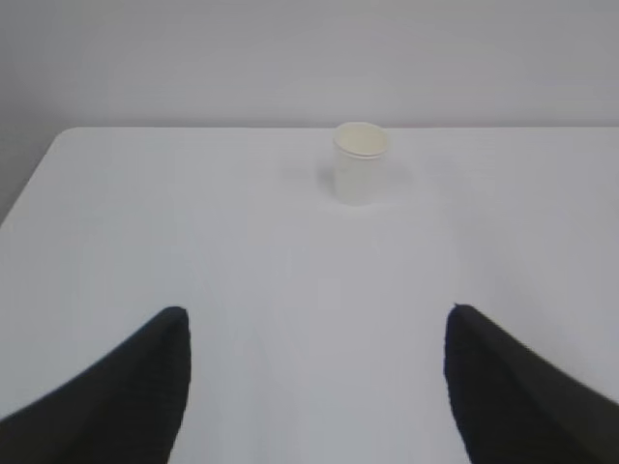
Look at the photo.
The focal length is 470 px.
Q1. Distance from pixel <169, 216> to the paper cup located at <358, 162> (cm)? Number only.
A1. 23.6

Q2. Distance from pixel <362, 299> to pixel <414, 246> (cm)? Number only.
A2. 10.6

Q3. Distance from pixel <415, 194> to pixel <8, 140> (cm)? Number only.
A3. 63.1

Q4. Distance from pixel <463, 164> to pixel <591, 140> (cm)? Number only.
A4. 23.4

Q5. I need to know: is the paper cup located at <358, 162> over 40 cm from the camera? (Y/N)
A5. Y

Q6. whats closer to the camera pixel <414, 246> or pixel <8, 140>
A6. pixel <414, 246>

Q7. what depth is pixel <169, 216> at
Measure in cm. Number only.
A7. 57.8

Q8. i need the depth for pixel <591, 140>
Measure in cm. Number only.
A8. 75.7

